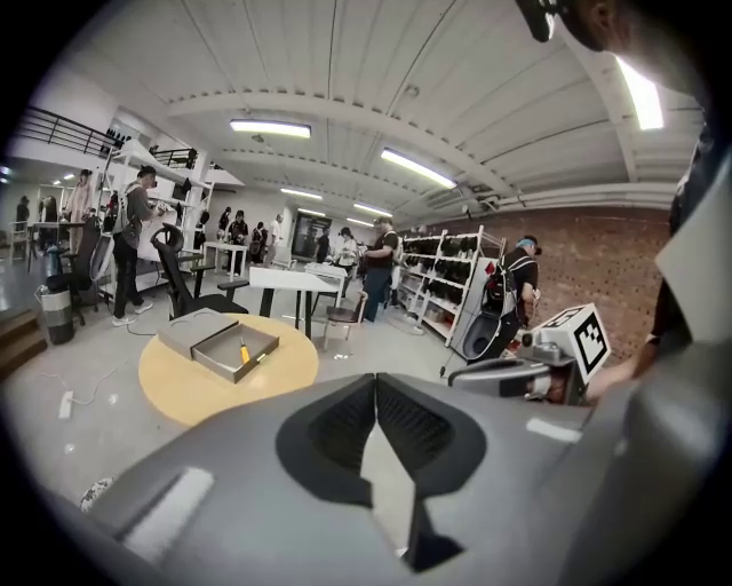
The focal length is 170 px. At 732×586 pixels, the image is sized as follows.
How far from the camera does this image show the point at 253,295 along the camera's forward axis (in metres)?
2.905

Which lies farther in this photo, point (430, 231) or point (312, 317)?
point (430, 231)

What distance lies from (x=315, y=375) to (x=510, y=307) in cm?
157.4

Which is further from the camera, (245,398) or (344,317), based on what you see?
(344,317)

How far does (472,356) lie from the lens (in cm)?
140.0

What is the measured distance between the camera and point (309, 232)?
5042 mm

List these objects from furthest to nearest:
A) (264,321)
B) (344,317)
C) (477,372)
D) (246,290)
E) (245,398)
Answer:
(246,290), (344,317), (264,321), (245,398), (477,372)

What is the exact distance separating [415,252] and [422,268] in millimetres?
593

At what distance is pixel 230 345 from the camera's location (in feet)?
1.578

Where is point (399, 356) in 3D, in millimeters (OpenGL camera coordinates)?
(382, -839, -2124)

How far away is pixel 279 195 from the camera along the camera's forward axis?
468.2 centimetres

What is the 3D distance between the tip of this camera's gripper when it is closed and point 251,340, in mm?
637

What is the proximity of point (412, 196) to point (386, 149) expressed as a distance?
235.8 cm

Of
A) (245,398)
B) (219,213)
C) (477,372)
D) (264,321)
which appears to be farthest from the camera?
(219,213)

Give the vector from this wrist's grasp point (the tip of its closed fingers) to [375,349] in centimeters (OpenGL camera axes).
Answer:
(6.6, -70.2, -205.4)

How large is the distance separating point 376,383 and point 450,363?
251.5 cm

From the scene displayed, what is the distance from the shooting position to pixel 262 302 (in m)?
1.581

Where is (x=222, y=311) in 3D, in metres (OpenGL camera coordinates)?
(-1.139, -0.159, -1.094)

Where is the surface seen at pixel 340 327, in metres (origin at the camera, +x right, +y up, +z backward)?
(-0.444, -0.549, -2.529)

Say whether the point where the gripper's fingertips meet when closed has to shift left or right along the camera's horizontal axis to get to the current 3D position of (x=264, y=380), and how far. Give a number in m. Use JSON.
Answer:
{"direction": "left", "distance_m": 0.304}

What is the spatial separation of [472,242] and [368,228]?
3.488 metres

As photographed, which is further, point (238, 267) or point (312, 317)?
point (238, 267)

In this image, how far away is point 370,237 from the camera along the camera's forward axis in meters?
5.318

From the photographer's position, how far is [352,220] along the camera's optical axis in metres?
5.143

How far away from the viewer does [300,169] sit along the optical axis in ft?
11.567

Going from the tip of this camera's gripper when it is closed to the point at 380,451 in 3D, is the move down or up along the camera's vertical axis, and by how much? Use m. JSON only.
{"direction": "down", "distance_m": 1.056}

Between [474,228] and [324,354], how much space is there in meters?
3.595
